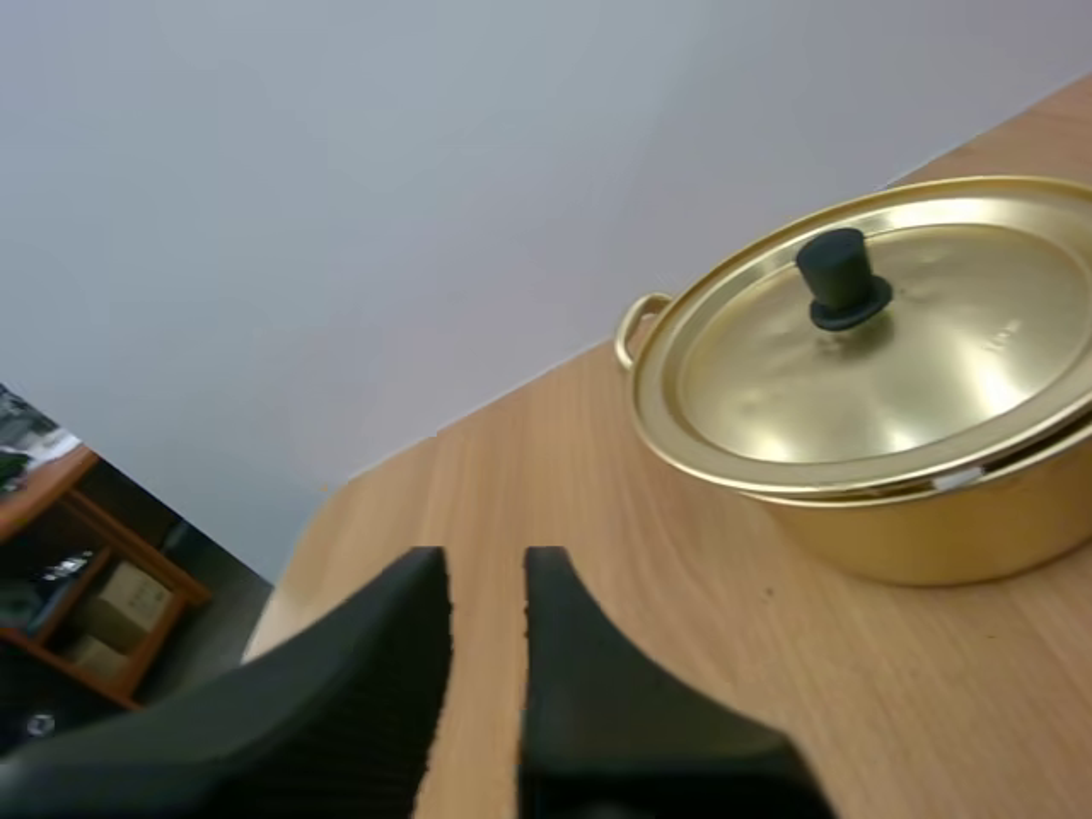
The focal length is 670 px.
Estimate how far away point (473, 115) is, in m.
0.410
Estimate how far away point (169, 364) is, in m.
0.498
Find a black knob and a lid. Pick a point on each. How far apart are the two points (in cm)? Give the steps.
Black knob: pixel (850, 294), depth ≈ 22.2 cm
Lid: pixel (927, 348), depth ≈ 20.5 cm
Offset across the image ≈ 2.6 cm
Depth offset = 22.2 - 20.5 = 1.7 cm
Total distance = sqrt(offset across the image^2 + depth offset^2) = sqrt(2.6^2 + 1.7^2) = 3.1 cm
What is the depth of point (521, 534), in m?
0.371
